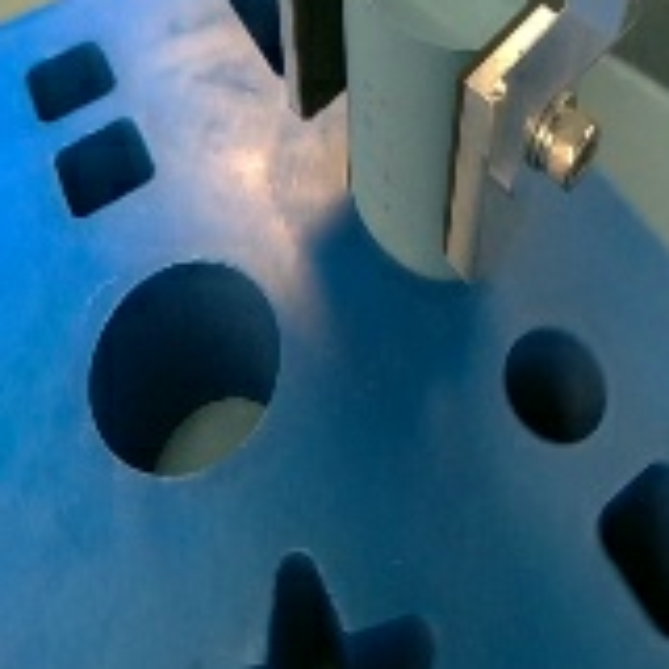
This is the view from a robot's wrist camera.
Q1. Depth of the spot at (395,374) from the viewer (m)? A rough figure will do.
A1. Maybe 0.15 m.

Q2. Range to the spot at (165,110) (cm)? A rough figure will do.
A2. 19 cm.

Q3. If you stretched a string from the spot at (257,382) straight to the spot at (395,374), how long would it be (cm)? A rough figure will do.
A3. Estimated: 6 cm.

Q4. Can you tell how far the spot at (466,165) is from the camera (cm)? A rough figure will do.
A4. Its depth is about 12 cm.

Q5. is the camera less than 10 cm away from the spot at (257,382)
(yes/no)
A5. no

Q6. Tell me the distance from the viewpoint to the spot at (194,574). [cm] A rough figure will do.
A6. Its depth is about 13 cm.

